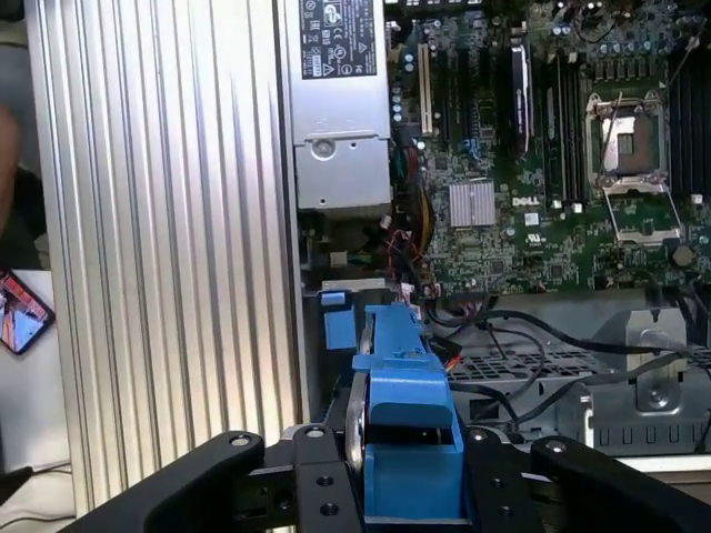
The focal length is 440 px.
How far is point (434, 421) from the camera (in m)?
0.102
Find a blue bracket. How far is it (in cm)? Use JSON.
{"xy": [411, 480], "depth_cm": 9.8}
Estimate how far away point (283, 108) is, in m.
0.297
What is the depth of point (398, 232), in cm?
36.3
